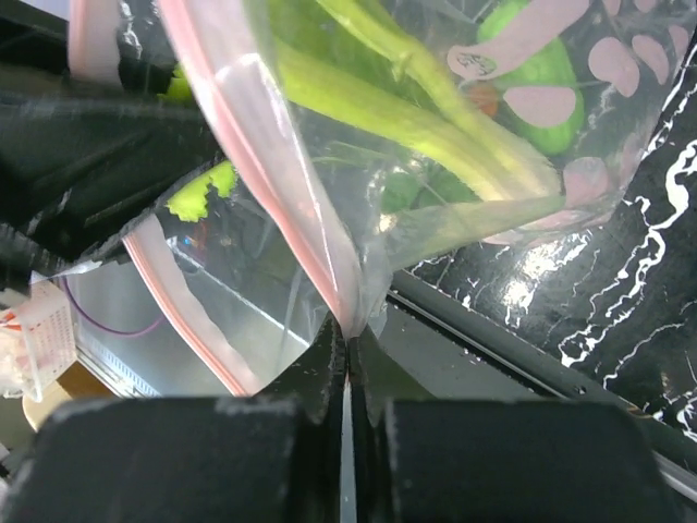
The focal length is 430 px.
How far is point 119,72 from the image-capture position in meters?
0.14

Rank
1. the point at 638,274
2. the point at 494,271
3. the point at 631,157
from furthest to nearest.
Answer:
the point at 494,271, the point at 638,274, the point at 631,157

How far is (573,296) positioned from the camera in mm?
372

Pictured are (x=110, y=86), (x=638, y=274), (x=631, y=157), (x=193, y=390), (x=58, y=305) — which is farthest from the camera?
(x=58, y=305)

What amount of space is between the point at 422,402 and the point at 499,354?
43.2 cm

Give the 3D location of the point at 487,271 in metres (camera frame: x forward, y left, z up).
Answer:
(0.404, -0.127, -0.005)

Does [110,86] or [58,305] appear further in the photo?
[58,305]

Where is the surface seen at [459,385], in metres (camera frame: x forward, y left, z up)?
(0.460, -0.115, -0.129)

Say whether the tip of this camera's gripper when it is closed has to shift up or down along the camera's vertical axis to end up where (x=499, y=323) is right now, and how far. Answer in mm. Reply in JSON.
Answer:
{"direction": "down", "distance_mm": 36}

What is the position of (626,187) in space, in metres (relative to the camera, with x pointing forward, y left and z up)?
(0.323, -0.210, 0.060)

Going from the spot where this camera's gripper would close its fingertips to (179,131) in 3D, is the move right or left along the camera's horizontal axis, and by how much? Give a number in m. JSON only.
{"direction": "left", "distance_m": 0.057}

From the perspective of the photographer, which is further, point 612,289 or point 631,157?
point 612,289

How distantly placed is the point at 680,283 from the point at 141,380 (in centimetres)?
86.2

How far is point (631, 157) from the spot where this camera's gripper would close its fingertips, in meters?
0.28

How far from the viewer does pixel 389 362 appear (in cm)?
9.9

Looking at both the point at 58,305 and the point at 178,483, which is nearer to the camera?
the point at 178,483

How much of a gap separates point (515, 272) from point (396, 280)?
0.12 metres

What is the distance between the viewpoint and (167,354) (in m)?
0.74

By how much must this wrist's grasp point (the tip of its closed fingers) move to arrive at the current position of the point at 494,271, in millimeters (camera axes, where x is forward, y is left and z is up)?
(251, -135, 14)

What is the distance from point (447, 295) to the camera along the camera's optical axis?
43.7 cm

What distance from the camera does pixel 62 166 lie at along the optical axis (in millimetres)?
120

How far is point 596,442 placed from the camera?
0.105 feet

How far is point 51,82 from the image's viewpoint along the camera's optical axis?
0.362 ft

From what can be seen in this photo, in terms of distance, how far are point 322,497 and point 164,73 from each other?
0.14 m

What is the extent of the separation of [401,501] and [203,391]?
0.77 meters

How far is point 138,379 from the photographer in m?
0.83
